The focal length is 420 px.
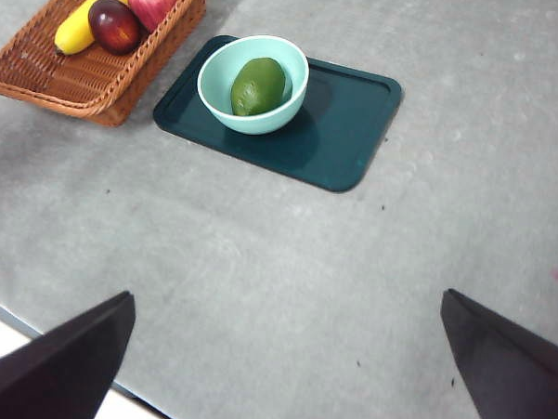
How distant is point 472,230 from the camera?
0.389 meters

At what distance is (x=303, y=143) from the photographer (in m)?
0.460

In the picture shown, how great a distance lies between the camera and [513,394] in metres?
0.089

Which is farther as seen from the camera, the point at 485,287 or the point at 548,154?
the point at 548,154

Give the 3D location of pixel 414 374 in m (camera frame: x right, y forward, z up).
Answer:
(0.109, 0.339, -0.133)

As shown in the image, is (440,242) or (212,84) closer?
(440,242)

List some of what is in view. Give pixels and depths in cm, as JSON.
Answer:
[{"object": "red-orange apple", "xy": [155, 0], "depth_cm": 51.8}, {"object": "avocado", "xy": [259, 85], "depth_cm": 44.1}, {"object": "teal bowl", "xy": [217, 74], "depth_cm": 46.4}, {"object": "dark tray", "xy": [355, 131], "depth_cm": 45.7}, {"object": "wicker basket", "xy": [77, 79], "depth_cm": 54.8}, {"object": "dark maroon fruit", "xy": [114, 25], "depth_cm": 51.5}]

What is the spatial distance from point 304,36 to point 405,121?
187mm

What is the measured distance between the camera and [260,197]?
43.8 centimetres

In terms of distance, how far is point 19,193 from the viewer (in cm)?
48.3

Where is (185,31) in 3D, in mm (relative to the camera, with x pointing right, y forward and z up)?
(-124, 555, 236)

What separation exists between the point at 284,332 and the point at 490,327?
0.946 ft

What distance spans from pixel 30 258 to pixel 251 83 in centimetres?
29.2

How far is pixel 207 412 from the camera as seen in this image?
34.7 centimetres

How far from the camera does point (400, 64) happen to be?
497 mm

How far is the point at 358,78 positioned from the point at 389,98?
0.048 metres

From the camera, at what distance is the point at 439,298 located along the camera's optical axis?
1.194 ft
